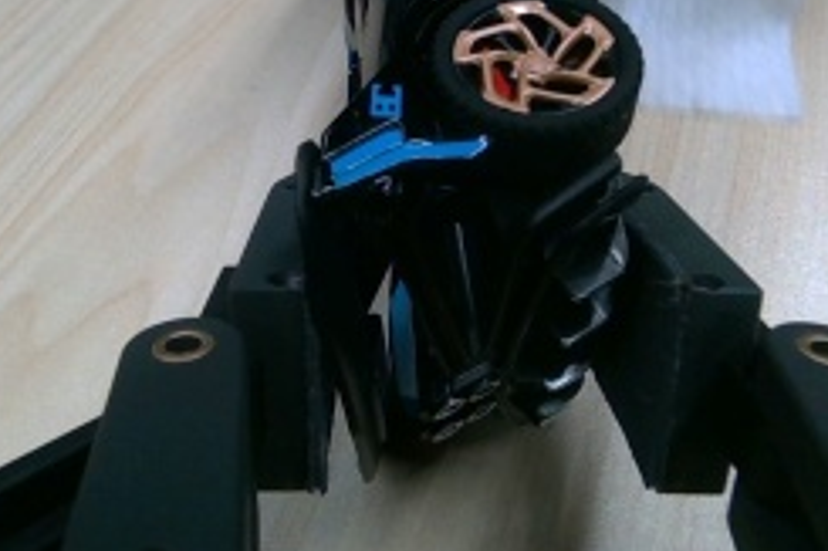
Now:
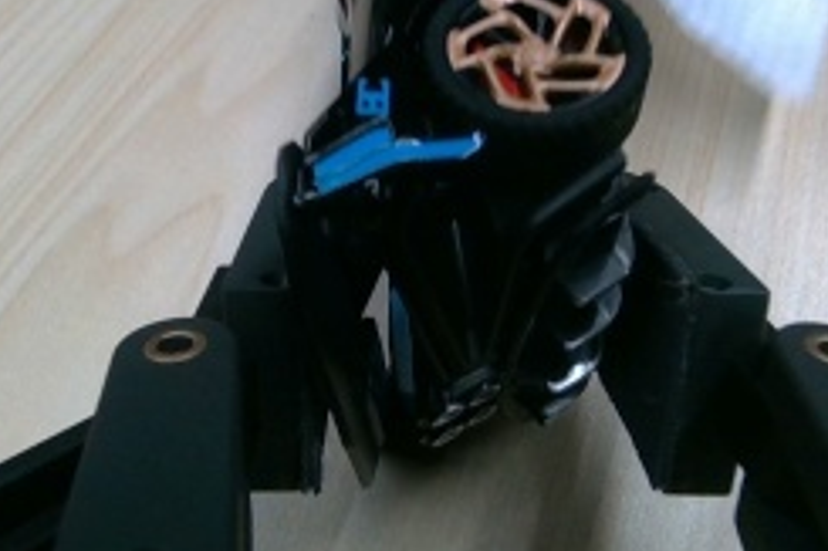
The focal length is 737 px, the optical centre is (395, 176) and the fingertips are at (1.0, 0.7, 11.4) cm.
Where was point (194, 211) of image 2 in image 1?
[121, 299]
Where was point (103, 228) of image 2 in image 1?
[26, 316]
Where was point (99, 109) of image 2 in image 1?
[31, 186]
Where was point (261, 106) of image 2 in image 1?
[198, 184]
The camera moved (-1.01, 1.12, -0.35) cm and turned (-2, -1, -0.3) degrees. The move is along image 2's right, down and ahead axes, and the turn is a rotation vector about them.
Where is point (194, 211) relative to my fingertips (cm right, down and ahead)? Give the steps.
Same point in image 1: (121, 299)
Lens distortion: small
With the camera's turn undone = (121, 299) rotated by (2, 1, 0.3) degrees = (136, 271)
Disparity in y = 271 − 211 = 60 px
Pixels from centre = 271 − 176 = 95 px
Depth = (focal length × move down − pixels from centre × move ahead) ÷ disparity = (737 × 1.12 − 95 × (-0.35)) ÷ 60 = (825.44 − (-33.25)) ÷ 60 = 858.69 ÷ 60 = 14.3 cm
Right of the camera = (x − centre x) × depth ÷ focal length = (194 − 395) × 14.3 ÷ 737 = -3.9 cm
Down from the camera = (y − centre y) × depth ÷ focal length = (211 − 176) × 14.3 ÷ 737 = 0.7 cm
Offset = (right, down, depth) − fingertips = (-3.9, 0.7, 14.3) − (1.0, 0.7, 11.4) = (-4.9, 0.0, 2.9) cm
Between the fingers? no
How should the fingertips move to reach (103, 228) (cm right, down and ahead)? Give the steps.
Same point in image 1: (26, 316)
Lens distortion: small
With the camera's turn undone = (26, 316) rotated by (2, 1, 0.3) degrees = (43, 287)
Disparity in x = 43 − 103 = -60 px
Pixels from centre = 43 − 395 = -352 px
Depth = (focal length × move right − pixels from centre × move ahead) ÷ disparity = (737 × (-1.01) − (-352) × (-0.35)) ÷ (-60) = (-744.37 − 123.2) ÷ (-60) = -867.57 ÷ (-60) = 14.5 cm
Right of the camera = (x − centre x) × depth ÷ focal length = (103 − 395) × 14.5 ÷ 737 = -5.7 cm
Down from the camera = (y − centre y) × depth ÷ focal length = (228 − 176) × 14.5 ÷ 737 = 1.0 cm
Offset = (right, down, depth) − fingertips = (-5.7, 1.0, 14.5) − (1.0, 0.7, 11.4) = (-6.7, 0.3, 3.1) cm
Between the fingers? no
